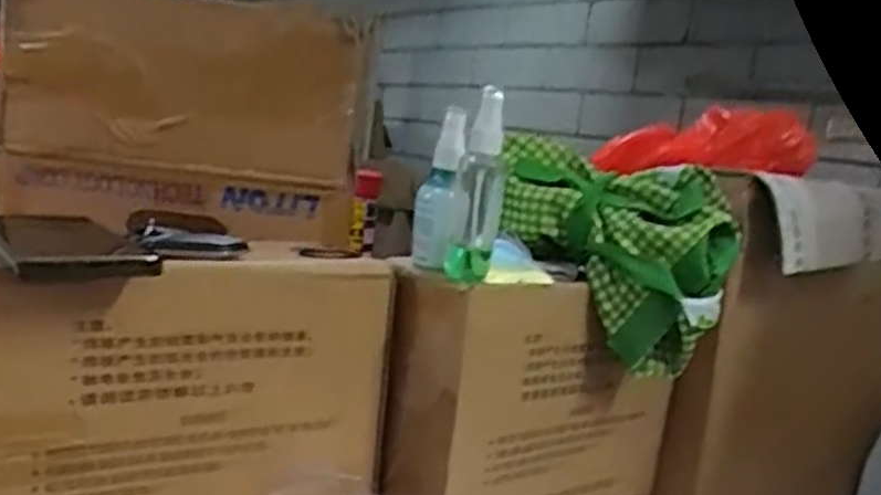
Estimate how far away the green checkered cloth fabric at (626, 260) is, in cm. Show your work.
Opposite edges: (508, 133), (680, 374)
Physical size ≈ 24.4 cm
Size in pixels = sqrt((680 - 508)^2 + (374 - 133)^2) = 296 px
Focal length ≈ 860 px
Depth = focal length * physical size / size in pixels = 860 * 24.4 / 296 = 70.9 cm
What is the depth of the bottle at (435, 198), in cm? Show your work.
Opposite edges: (452, 105), (423, 268)
Physical size ≈ 12.6 cm
Size in pixels = sqrt((452 - 423)^2 + (268 - 105)^2) = 166 px
Depth = focal length * physical size / size in pixels = 860 * 12.6 / 166 = 65.3 cm
